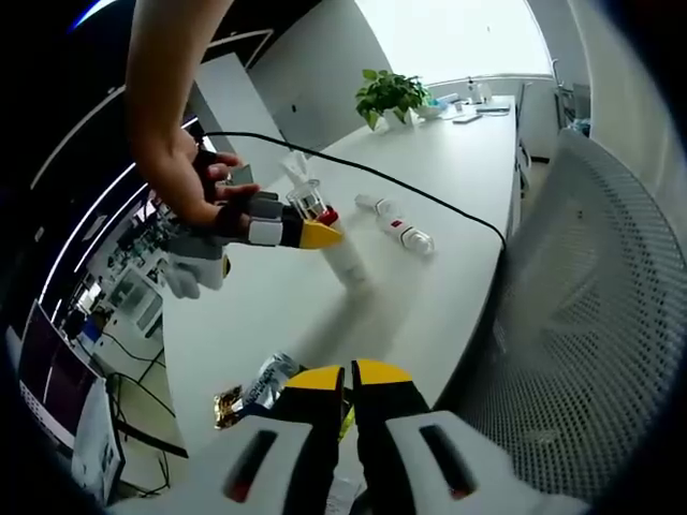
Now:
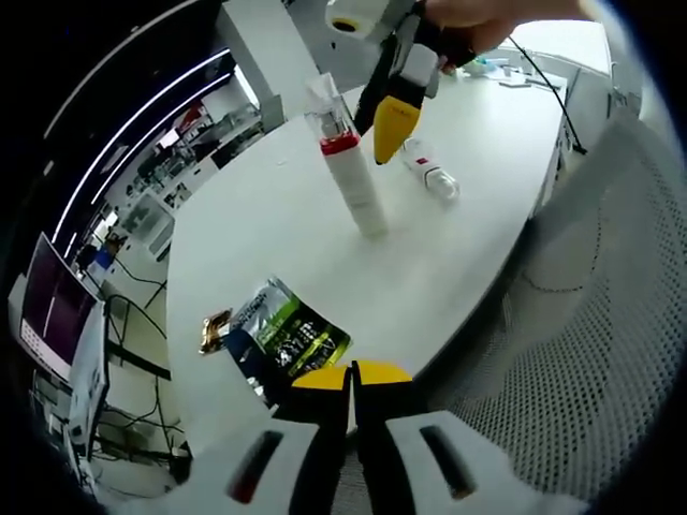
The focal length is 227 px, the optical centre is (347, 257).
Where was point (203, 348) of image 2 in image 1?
[218, 423]
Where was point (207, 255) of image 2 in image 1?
[204, 334]
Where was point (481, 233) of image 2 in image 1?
[460, 277]
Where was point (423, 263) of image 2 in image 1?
[414, 316]
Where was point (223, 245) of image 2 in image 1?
[219, 323]
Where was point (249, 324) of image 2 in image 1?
[262, 398]
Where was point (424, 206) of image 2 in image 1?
[405, 264]
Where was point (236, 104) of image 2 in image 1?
hidden
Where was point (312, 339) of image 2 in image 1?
hidden
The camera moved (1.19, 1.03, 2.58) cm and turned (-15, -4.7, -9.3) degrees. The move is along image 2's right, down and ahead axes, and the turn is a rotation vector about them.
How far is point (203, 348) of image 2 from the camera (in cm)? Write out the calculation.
In image 1: (218, 423)
Lens distortion: too large to triangulate
Estimated depth ≈ 26.6 cm
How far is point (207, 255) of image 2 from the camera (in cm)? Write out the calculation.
In image 1: (204, 334)
Lens distortion: too large to triangulate
Estimated depth ≈ 42.2 cm
